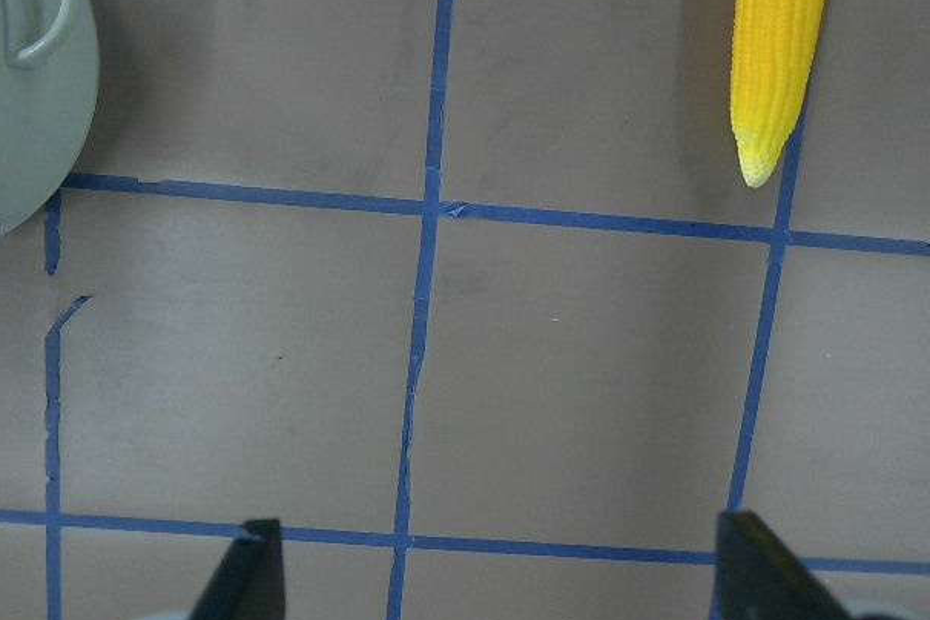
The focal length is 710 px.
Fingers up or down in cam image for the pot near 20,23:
Up
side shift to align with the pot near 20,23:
Left 0.208 meters
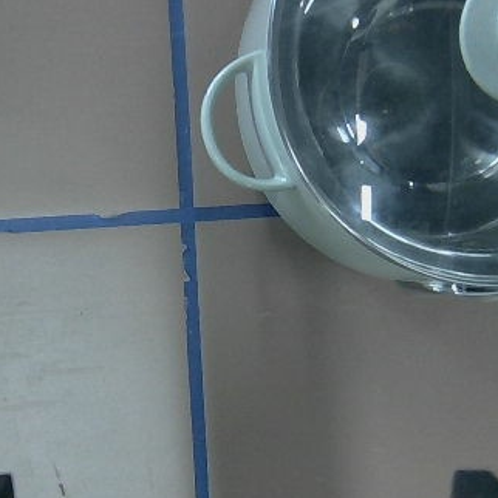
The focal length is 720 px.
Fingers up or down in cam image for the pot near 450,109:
Up
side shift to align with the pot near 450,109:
Right 0.144 meters
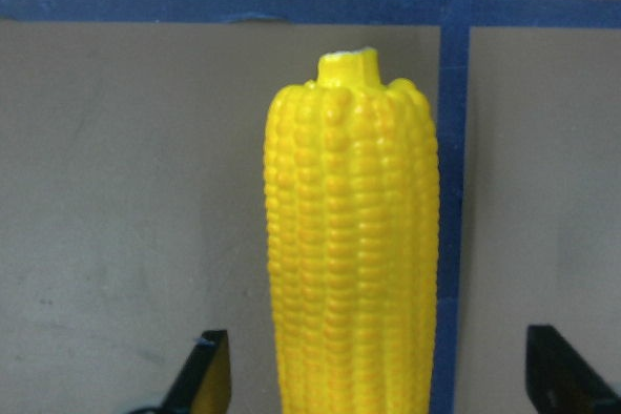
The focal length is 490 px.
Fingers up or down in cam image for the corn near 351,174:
Up
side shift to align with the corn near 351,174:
Left 0.008 meters
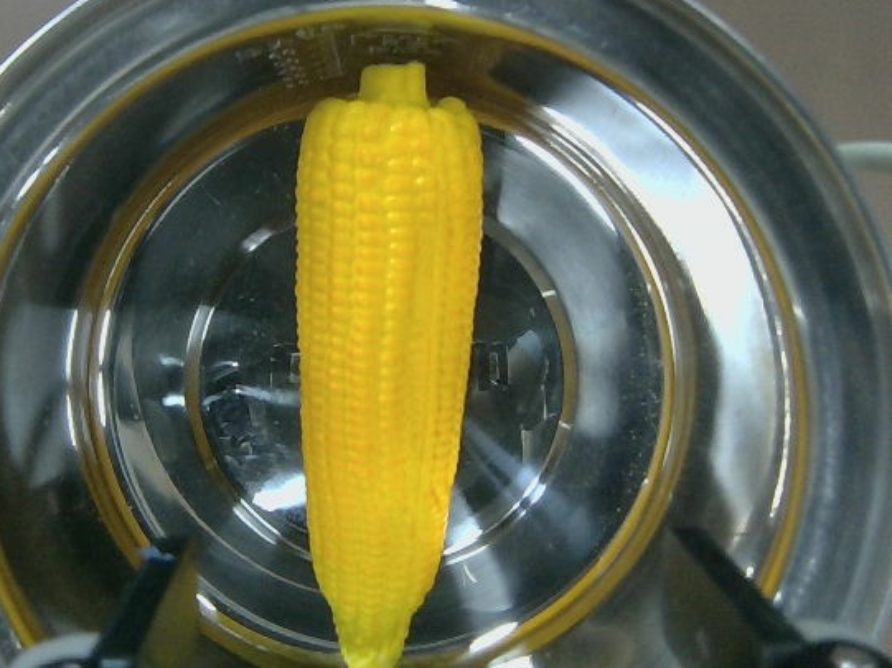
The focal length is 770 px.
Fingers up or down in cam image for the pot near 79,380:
Up
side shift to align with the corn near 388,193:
Left 0.007 meters
